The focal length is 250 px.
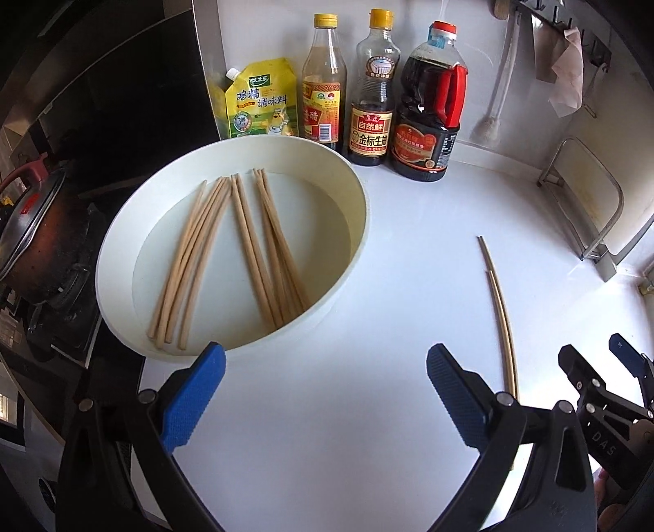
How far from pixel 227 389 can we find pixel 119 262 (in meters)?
0.190

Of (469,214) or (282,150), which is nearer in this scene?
(282,150)

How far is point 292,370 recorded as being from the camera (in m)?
0.209

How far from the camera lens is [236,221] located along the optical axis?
0.909 ft

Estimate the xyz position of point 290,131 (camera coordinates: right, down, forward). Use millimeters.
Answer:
(-61, -243, 375)

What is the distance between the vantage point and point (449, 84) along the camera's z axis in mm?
231

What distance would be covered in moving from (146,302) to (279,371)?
16.3 cm

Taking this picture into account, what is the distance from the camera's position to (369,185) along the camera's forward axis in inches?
13.86

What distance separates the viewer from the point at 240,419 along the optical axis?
0.182 m

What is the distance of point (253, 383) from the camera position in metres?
0.201

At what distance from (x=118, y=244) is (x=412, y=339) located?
13.38 inches

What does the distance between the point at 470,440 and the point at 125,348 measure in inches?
12.70

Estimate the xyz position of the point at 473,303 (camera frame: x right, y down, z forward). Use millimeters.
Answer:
(166, 33, 247)

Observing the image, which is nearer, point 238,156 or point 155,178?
point 155,178

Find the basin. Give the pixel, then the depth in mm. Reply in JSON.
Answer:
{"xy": [229, 253], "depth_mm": 252}

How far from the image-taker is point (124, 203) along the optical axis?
0.356 metres

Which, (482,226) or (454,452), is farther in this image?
(482,226)

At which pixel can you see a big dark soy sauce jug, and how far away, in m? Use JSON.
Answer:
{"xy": [428, 110], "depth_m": 0.275}

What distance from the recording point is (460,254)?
28.4cm
